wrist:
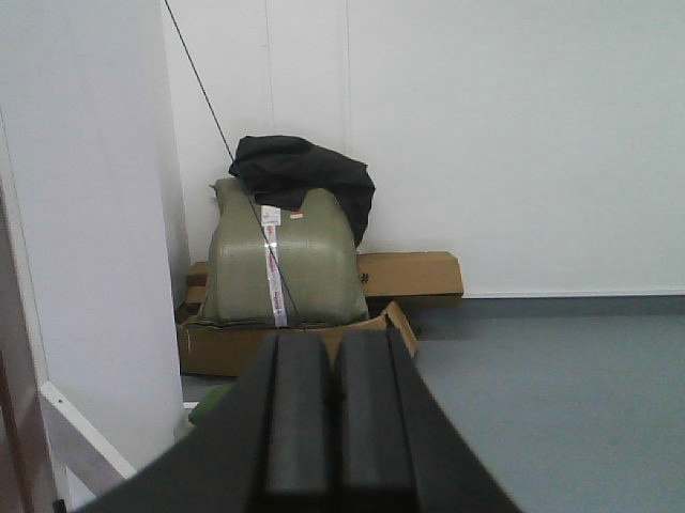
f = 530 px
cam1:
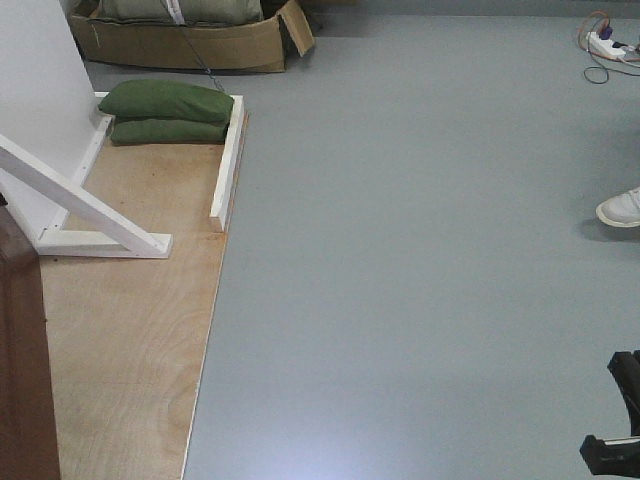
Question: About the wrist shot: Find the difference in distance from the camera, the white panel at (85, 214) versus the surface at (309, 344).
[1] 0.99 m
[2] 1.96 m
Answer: 1

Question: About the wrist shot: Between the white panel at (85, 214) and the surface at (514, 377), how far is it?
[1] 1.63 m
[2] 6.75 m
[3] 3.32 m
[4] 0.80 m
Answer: 1

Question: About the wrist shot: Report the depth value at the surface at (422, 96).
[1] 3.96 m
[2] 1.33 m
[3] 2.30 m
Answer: 3

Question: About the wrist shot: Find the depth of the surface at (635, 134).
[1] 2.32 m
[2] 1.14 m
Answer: 1

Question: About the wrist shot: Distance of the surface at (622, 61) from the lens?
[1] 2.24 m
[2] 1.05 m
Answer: 1

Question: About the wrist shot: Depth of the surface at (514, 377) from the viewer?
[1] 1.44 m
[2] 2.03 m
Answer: 2

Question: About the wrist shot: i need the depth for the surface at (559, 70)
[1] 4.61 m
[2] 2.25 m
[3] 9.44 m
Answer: 2

